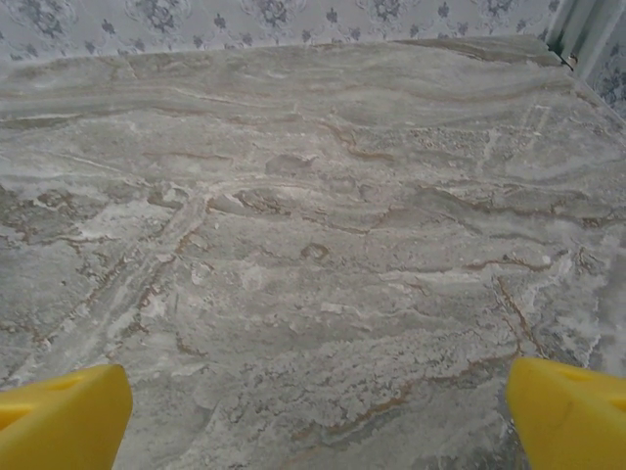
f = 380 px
The distance between the lens and the point at x=581, y=96 is 0.307 meters.
The point at x=213, y=429 has a depth from the camera of 0.154 meters.
The point at x=484, y=430 lies at roughly 0.151 meters from the camera.
From the camera, the point at x=314, y=255 is more distant than the point at x=130, y=361 by 0.037 meters.
A straight line from the point at x=314, y=255 to the point at x=75, y=311 would be 0.125 meters long.
